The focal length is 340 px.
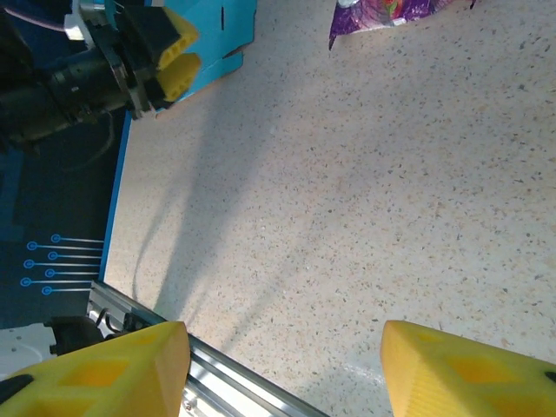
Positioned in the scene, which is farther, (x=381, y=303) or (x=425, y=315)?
(x=381, y=303)

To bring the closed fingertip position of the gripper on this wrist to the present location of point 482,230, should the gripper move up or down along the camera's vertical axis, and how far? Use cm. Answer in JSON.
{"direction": "up", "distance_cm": 2.1}

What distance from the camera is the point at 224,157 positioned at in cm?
47.9

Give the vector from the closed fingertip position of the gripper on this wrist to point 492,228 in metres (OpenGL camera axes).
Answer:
(0.151, 0.022, -0.148)

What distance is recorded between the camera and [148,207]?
2.031ft

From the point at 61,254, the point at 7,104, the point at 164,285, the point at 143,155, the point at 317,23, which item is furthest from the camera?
the point at 61,254

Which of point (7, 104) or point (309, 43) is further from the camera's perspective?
point (309, 43)

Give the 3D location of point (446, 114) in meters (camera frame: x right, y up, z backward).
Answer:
(0.136, 0.080, -0.275)

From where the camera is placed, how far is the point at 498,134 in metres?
0.247

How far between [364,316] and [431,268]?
0.074 meters

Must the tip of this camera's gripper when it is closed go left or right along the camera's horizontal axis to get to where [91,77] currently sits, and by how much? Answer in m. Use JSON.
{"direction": "left", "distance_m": 0.174}

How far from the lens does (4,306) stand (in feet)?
2.145

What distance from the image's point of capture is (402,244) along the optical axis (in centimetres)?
28.5

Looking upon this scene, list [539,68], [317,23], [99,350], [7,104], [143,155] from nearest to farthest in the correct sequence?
[99,350]
[539,68]
[7,104]
[317,23]
[143,155]

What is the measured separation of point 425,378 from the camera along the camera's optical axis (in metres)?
0.066

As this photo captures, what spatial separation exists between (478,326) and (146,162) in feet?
1.975

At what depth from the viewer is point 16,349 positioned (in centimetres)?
39.1

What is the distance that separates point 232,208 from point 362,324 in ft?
0.747

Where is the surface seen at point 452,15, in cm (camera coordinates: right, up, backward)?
(14.5, 16.5, -28.3)

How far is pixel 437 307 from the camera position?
259 mm

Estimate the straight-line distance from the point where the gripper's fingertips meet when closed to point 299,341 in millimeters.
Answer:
271

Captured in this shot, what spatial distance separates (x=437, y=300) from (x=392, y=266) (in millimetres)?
44

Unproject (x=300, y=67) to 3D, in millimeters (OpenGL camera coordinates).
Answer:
(25, 171, -400)

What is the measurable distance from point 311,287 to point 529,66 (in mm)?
254

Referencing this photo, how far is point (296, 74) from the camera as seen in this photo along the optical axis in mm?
402

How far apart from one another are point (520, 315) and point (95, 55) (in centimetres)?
40.1
